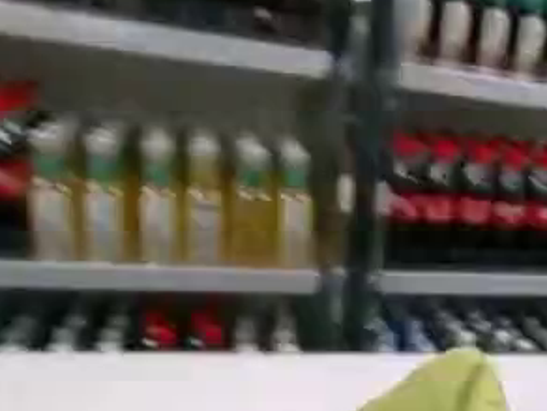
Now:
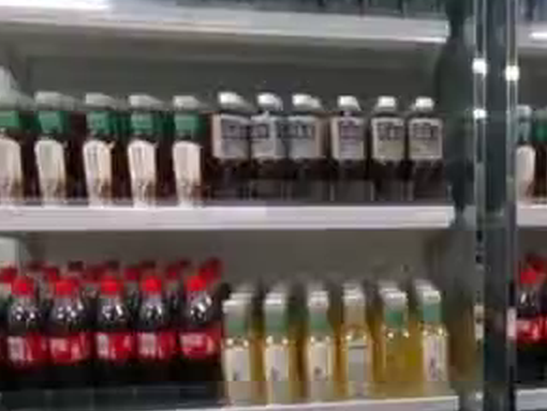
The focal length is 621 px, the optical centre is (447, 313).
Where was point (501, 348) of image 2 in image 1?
[369, 223]
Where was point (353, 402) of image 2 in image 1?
[199, 269]
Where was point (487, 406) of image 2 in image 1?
[350, 285]
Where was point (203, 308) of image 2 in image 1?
[3, 136]
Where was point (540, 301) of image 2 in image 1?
[420, 177]
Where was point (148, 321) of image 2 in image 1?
out of view
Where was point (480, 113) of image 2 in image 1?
out of view
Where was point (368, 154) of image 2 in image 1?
out of view
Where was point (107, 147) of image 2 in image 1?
out of view
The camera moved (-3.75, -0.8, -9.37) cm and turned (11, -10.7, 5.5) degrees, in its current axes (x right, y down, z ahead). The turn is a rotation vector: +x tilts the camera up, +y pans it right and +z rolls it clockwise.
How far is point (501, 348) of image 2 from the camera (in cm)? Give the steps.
In image 1: (369, 223)
Lens distortion: small
Without the rotation = (369, 223) rotated by (-11, 10.7, -5.5) degrees = (483, 345)
Shift in x = 483 - 501 = -18 px
Pixels from centre = 483 - 447 = 36 px
Depth = (focal length * move right - pixels from centre * move ahead) / shift = (621 * (-3.75) - 36 * (-9.37)) / (-18) = (-2328.75 - (-337.32)) / (-18) = -1991.43 / (-18) = 110.6 cm
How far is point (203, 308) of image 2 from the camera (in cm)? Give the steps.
In image 1: (3, 136)
Lens distortion: too large to triangulate
Depth by eye ≈ 111.2 cm
